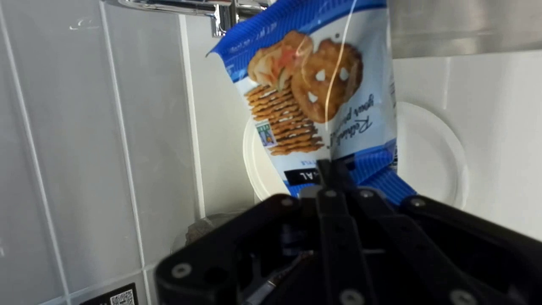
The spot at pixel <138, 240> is 8 inches above the work surface.
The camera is 12 inches above the work surface.
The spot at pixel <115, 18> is 7 inches above the work surface.
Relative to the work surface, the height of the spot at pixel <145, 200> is 7 inches.
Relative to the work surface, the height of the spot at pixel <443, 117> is 0 inches.
